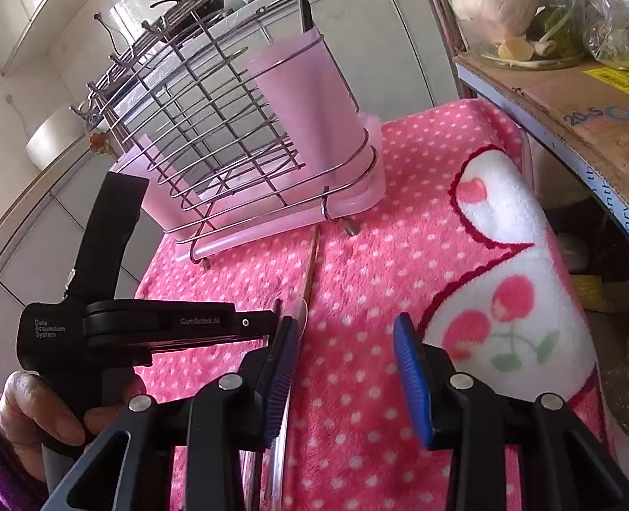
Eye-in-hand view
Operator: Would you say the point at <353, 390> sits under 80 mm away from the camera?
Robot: no
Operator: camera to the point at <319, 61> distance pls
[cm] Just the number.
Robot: 19
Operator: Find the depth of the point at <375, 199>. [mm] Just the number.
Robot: 251
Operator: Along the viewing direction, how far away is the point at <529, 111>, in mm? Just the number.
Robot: 241
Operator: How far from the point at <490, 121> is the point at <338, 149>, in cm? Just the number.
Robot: 21
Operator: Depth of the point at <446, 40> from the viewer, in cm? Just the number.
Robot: 40
